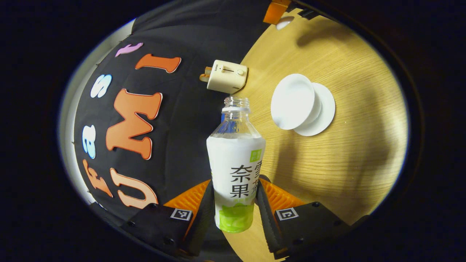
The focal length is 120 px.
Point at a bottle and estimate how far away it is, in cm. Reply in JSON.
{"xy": [235, 141], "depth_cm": 9.7}
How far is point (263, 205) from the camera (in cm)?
8.8
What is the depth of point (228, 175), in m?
0.10
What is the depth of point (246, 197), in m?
0.11
